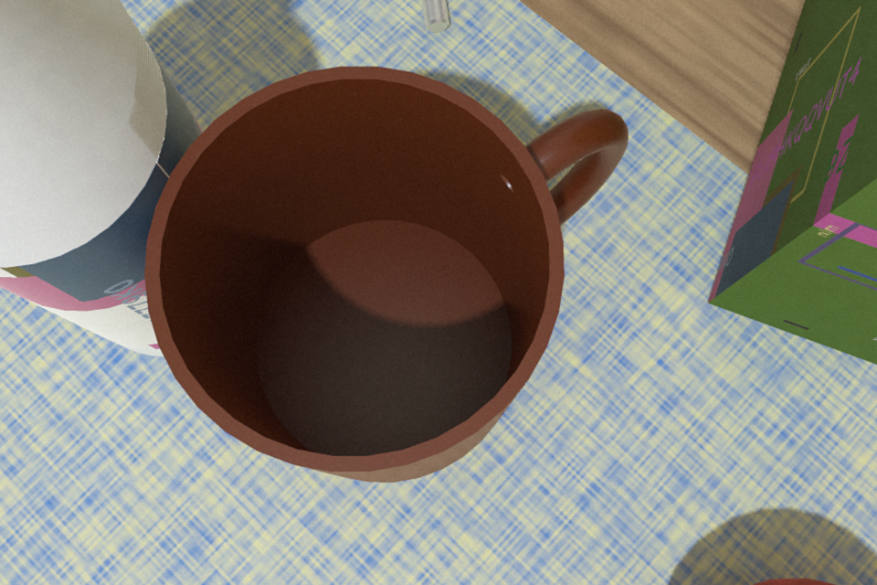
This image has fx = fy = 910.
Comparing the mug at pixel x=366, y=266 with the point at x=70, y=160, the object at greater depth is the mug at pixel x=366, y=266.
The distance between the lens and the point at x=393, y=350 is 282 millimeters.
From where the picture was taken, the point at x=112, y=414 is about 282 millimeters away.
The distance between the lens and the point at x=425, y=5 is 305 millimeters.
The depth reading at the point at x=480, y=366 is 281 millimeters.
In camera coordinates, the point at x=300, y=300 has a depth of 286 millimeters.
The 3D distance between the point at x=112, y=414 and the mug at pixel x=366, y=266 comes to 91 millimeters.
